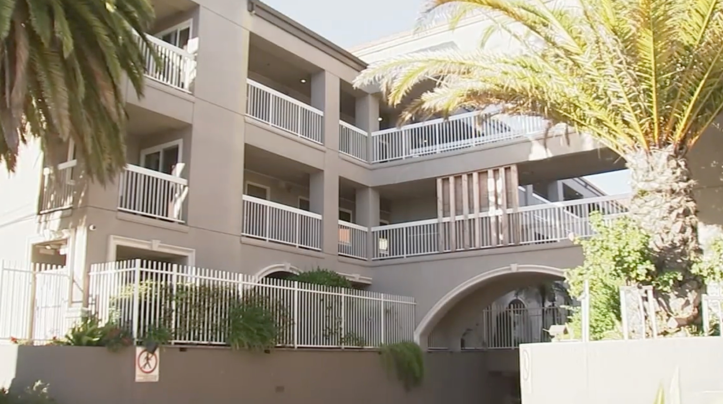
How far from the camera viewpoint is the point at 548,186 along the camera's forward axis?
28.4m

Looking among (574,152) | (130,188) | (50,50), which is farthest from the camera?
(574,152)

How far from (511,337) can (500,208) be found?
4904 mm

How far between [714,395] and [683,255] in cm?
353

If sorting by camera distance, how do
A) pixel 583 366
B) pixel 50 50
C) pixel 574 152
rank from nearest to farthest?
pixel 583 366 < pixel 50 50 < pixel 574 152

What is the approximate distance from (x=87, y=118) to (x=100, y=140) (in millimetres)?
435

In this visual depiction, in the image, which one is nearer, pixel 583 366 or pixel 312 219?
pixel 583 366

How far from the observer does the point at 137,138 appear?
17.5m

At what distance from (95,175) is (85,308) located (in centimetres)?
236

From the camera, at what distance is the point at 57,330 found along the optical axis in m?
13.5

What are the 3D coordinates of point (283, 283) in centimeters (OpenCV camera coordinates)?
(-159, 167, 1567)

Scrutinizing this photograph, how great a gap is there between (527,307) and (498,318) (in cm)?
197

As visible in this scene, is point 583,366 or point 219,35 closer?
point 583,366

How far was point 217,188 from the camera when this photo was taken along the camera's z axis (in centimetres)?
1703

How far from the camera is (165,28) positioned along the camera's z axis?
710 inches

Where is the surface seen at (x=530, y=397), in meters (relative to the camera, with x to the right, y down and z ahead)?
(2.38, 2.75, 10.84)

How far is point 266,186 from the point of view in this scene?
21194 millimetres

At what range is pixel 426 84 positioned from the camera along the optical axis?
23112 mm

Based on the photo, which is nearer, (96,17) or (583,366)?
(583,366)

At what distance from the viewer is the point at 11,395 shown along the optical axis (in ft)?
39.3

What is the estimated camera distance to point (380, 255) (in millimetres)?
21462

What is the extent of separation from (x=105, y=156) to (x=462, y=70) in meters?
6.87

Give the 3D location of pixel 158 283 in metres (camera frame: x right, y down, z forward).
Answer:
(-3.41, 1.38, 12.91)
